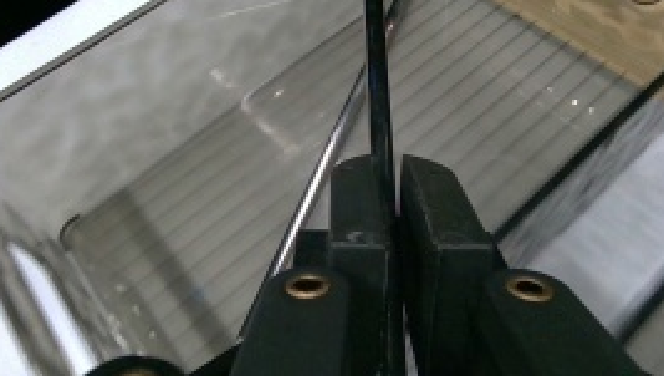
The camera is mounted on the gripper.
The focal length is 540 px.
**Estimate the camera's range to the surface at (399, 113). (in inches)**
10.0 inches.

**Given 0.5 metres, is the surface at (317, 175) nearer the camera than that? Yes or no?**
Yes.

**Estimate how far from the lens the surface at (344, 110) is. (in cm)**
25.8 centimetres.

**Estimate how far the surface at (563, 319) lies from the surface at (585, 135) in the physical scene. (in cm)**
19.7 centimetres.

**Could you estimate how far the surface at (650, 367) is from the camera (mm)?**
190 millimetres.

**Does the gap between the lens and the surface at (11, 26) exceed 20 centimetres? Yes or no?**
Yes.

